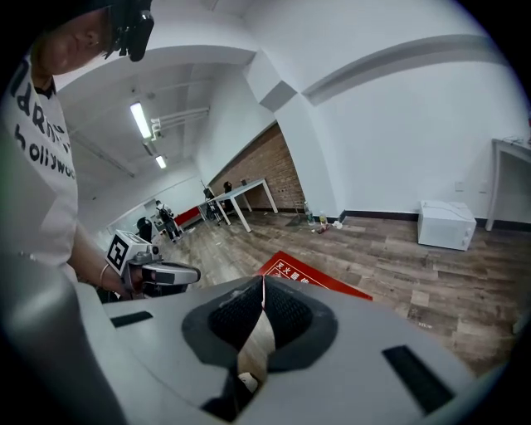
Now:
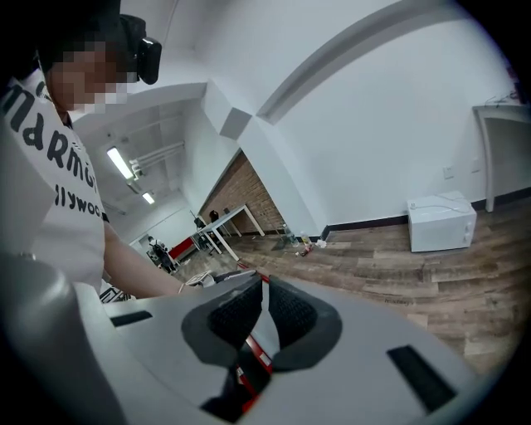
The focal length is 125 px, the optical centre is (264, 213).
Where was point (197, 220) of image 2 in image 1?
[206, 190]
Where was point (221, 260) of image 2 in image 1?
[230, 230]
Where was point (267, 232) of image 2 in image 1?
[281, 209]
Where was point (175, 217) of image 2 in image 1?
[185, 185]
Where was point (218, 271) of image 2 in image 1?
[228, 240]
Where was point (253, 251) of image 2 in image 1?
[266, 224]
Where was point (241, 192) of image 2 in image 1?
[263, 166]
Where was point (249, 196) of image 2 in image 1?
[270, 171]
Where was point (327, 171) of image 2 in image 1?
[357, 159]
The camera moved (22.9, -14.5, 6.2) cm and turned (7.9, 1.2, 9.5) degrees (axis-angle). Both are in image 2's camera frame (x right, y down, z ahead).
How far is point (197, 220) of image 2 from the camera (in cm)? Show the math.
In image 1: (206, 190)
Lens distortion: small
Corrected for the turn = (206, 190) rotated by (-7.9, -1.2, -9.5) degrees = (202, 217)
Parallax in x = 202 - 197 = 5 px, too small to triangulate
Depth: about 483.8 cm
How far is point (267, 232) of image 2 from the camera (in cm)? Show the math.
In image 1: (281, 209)
Lens distortion: small
Corrected for the turn = (281, 209) rotated by (-7.9, -1.2, -9.5) degrees = (279, 224)
Parallax in x = 279 - 267 = 12 px
Pixels from centre = 279 - 264 = 15 px
Depth = (focal length * move right - pixels from centre * move ahead) / parallax = (125 * 22.9 - 15 * 6.2) / 12 = (2862.5 - 93) / 12 = 2769.5 / 12 = 230.8 cm
